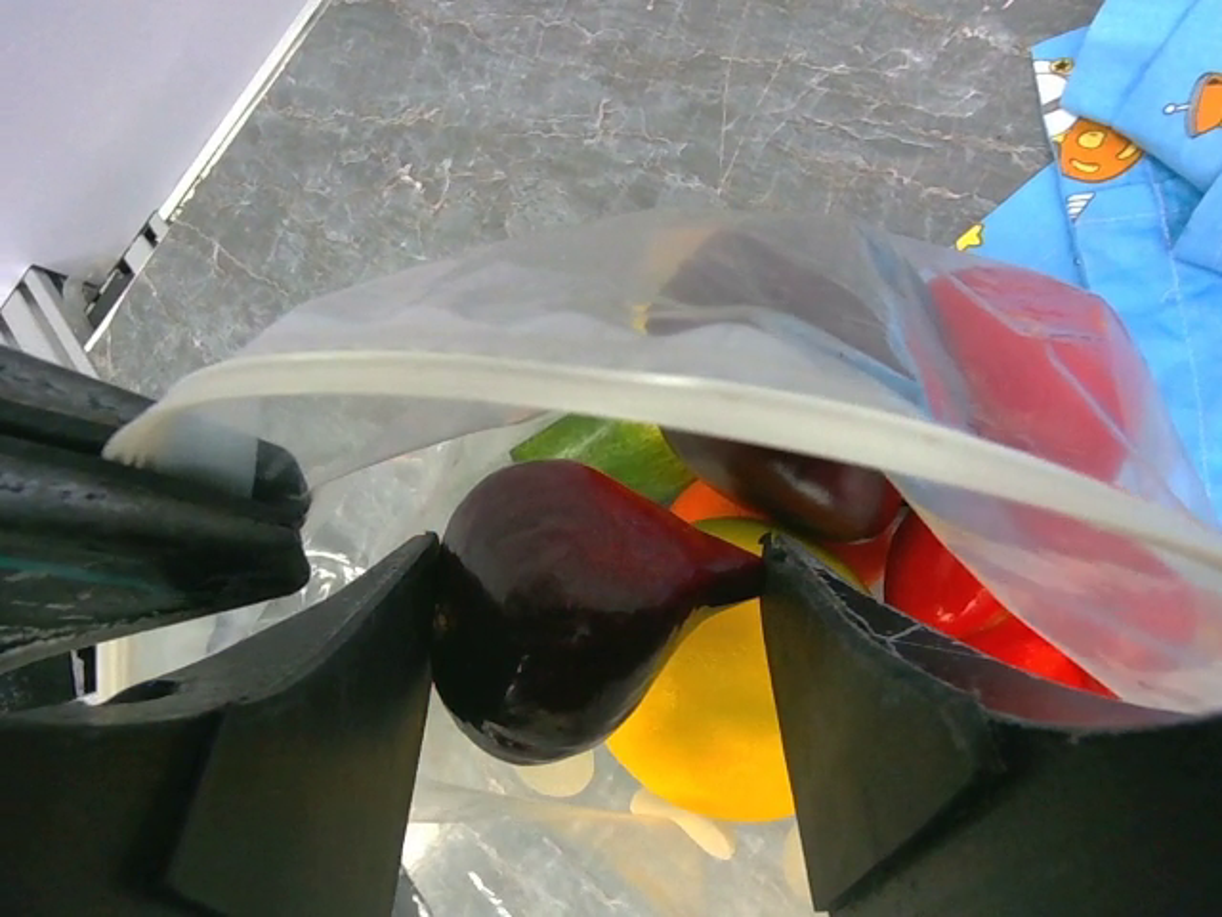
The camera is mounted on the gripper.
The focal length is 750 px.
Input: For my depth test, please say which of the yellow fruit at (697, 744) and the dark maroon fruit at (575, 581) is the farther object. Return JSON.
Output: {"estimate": "yellow fruit"}
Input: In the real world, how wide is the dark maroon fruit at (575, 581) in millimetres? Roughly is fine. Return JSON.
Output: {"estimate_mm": 48}
